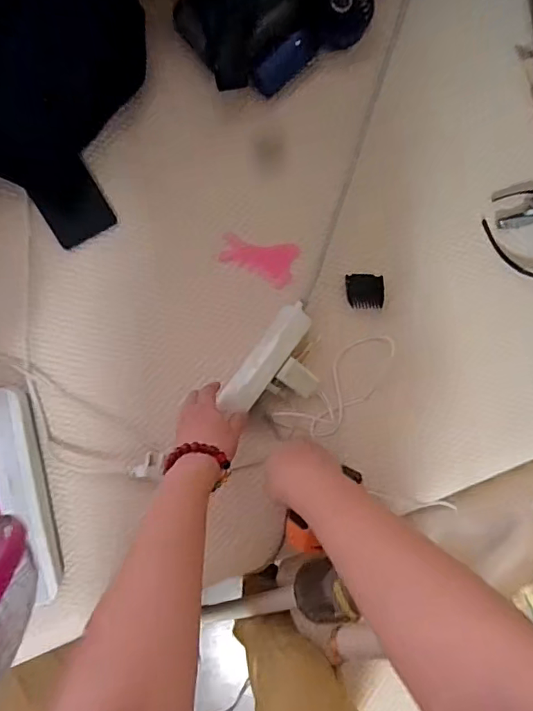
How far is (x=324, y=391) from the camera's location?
0.69m

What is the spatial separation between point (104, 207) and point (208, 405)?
30.5 centimetres

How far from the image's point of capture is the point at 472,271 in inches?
27.48

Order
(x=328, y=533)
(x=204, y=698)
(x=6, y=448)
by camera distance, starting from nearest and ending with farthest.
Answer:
(x=328, y=533) → (x=6, y=448) → (x=204, y=698)

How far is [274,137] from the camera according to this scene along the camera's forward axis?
0.66 meters

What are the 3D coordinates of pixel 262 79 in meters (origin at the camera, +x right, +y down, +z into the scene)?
(-0.006, -0.356, 0.647)

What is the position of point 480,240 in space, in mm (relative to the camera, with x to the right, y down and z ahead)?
(295, -159, 693)

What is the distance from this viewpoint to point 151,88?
636 millimetres

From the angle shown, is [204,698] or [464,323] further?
[204,698]

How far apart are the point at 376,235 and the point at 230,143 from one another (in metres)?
0.23

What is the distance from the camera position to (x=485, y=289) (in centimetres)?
70.9

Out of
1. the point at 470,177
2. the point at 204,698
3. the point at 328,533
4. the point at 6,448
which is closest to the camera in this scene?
the point at 328,533

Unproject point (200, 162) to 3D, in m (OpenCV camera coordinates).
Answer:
(-0.086, -0.252, 0.655)

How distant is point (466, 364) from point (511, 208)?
0.741 feet

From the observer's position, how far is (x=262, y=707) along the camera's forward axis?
0.67 metres

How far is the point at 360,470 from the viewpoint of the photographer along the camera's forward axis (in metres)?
0.68

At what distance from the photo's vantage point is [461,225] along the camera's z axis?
0.68 m

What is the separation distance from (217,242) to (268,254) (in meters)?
0.07

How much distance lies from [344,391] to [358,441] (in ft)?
0.23

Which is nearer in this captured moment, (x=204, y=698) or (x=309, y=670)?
(x=309, y=670)

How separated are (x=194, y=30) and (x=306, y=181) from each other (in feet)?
0.75

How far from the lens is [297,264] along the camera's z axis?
67.6 centimetres

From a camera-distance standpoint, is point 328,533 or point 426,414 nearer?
point 328,533
